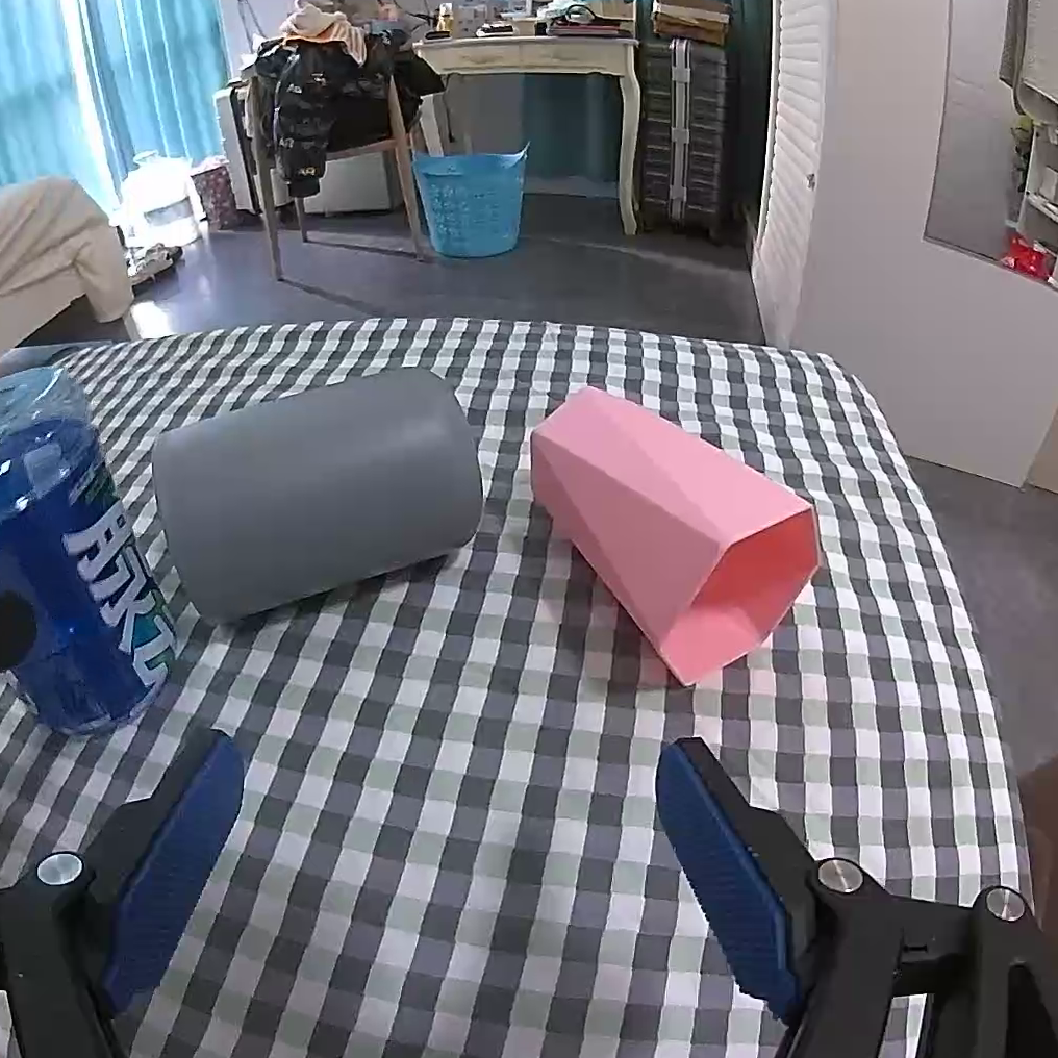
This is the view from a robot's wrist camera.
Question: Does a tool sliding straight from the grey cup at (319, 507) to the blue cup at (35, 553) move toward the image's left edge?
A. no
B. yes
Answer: B. yes

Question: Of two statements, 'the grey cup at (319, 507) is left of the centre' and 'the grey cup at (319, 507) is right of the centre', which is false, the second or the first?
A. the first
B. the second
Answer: B. the second

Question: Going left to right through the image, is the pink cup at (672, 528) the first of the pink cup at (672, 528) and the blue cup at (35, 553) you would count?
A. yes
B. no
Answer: B. no

